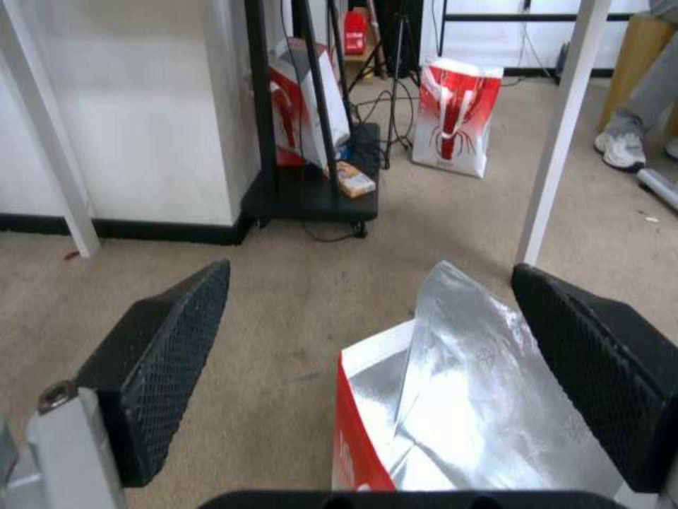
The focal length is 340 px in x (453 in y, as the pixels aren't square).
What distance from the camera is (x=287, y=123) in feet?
3.603

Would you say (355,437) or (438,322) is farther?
(438,322)

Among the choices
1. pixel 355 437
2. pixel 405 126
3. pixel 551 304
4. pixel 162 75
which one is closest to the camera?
pixel 551 304

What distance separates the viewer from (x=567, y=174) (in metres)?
1.354

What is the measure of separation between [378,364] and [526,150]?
1510 millimetres

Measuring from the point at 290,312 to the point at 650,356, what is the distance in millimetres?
771

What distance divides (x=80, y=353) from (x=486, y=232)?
1092mm

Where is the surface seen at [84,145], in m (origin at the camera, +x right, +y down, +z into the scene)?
(-0.696, -0.234, 0.937)

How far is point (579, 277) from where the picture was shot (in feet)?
2.926

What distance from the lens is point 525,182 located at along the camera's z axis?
130.7 cm

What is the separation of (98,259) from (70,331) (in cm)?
24.1

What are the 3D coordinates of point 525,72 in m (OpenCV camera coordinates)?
(1.423, -1.066, 2.598)

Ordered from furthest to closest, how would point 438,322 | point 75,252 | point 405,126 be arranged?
point 405,126
point 75,252
point 438,322

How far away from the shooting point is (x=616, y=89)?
158.9 centimetres

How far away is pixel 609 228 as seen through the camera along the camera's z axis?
3.496 ft

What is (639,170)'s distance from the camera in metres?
1.339

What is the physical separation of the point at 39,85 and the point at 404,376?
3.429ft

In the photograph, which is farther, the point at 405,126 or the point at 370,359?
the point at 405,126

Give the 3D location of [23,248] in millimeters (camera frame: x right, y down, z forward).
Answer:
(-938, -24, 1022)

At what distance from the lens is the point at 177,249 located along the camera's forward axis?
1.010 m

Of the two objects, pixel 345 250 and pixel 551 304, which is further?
pixel 345 250

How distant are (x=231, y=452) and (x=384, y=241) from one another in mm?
622

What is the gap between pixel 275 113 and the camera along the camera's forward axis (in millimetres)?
1106
